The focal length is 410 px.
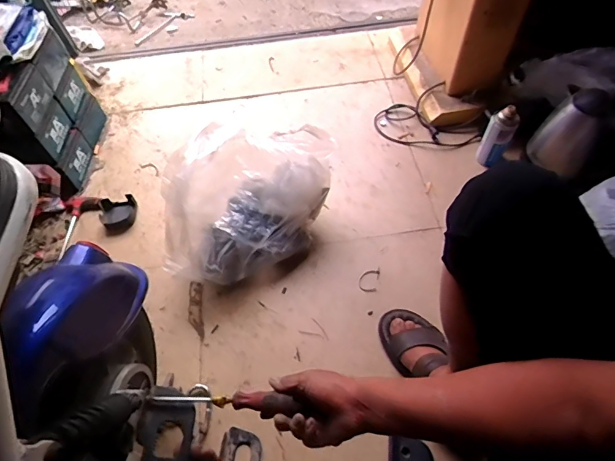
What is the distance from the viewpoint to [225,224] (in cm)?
87.1

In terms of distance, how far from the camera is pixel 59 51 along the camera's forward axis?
1094 millimetres

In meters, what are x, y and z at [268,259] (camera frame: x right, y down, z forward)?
(-0.087, 0.066, 0.922)

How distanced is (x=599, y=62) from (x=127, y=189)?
1.272m

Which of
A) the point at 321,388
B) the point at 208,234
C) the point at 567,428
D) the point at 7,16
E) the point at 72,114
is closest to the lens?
the point at 567,428

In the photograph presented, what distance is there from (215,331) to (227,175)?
35.2cm

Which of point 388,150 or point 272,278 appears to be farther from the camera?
point 388,150

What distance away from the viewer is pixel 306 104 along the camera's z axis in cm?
124.8

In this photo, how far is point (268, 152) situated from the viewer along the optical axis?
88.2cm

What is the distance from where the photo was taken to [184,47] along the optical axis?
1.438 m

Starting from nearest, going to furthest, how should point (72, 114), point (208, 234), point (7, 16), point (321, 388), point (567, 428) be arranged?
point (567, 428)
point (321, 388)
point (208, 234)
point (7, 16)
point (72, 114)

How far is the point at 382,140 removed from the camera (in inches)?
46.62

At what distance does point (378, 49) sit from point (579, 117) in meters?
0.703

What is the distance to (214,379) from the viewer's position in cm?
82.1

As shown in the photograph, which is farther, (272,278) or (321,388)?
(272,278)

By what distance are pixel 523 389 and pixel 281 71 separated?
1.212 meters

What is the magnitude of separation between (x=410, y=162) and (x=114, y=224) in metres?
0.795

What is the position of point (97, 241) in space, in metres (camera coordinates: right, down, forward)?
(-0.526, 0.027, 1.021)

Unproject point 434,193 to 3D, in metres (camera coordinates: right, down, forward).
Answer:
(0.343, -0.100, 1.104)

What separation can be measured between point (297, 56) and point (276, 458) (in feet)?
3.896

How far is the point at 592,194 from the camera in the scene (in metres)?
0.687

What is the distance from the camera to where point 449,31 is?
4.171 feet

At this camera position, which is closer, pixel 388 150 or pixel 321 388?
pixel 321 388
